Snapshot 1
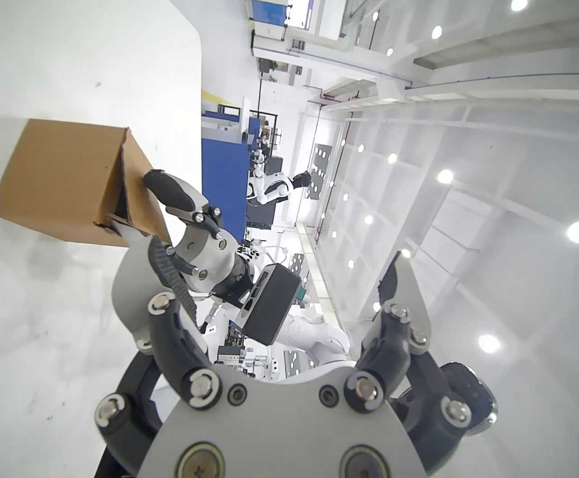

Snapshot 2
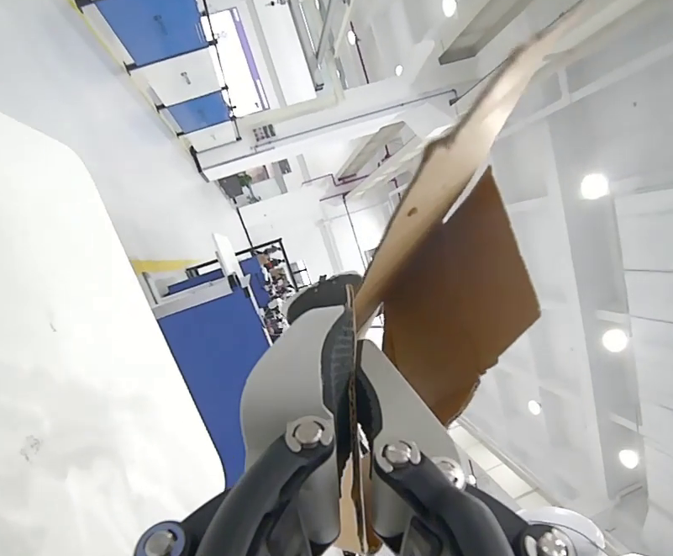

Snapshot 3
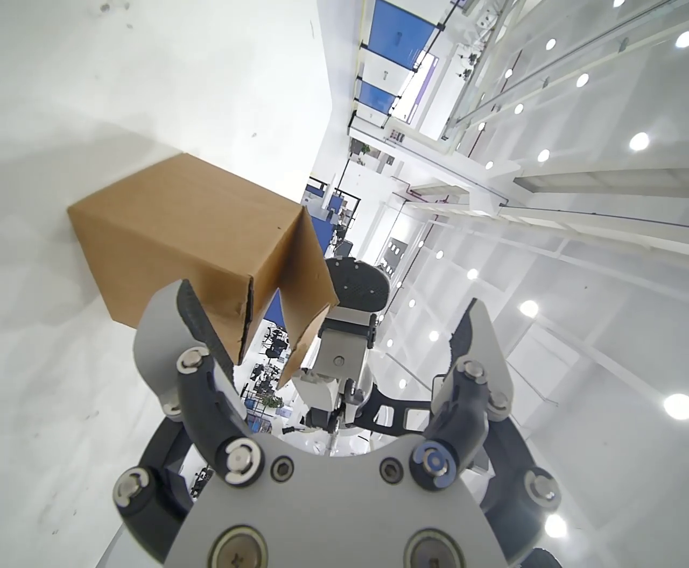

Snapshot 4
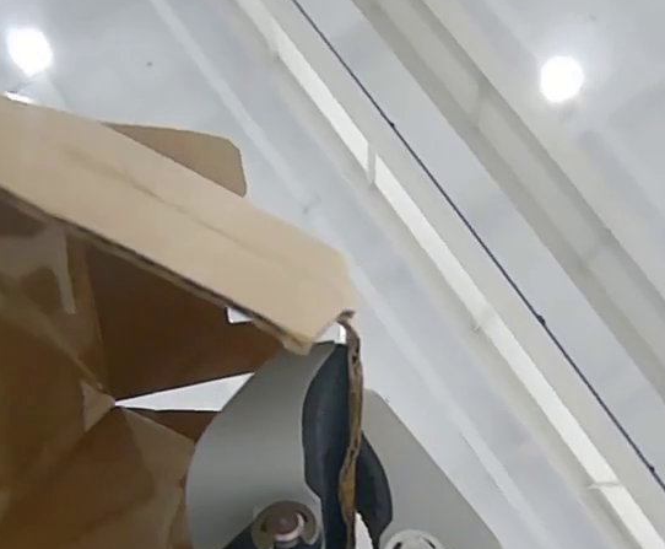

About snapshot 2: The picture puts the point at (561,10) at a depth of 274.6 inches.
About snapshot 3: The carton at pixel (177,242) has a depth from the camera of 4.2 inches.
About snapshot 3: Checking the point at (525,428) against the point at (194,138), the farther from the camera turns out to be the point at (525,428).
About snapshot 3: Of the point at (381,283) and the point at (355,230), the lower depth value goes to the point at (381,283).
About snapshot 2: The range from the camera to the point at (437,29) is 344.5 inches.
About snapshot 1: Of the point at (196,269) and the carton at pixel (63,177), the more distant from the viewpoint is the point at (196,269).
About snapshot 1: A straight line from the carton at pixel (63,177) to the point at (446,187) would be 389.7 inches long.
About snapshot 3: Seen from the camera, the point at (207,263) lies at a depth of 4.1 inches.
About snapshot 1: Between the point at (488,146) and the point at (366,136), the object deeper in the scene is the point at (366,136).
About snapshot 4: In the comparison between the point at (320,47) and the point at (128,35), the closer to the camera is the point at (320,47).
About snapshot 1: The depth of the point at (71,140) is 5.9 inches.
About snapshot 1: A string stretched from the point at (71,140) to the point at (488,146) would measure 389.2 inches.
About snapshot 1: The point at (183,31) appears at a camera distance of 15.8 inches.
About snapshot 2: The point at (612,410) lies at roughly 321.1 inches from the camera.
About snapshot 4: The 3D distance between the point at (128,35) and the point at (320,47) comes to 150.2 inches.
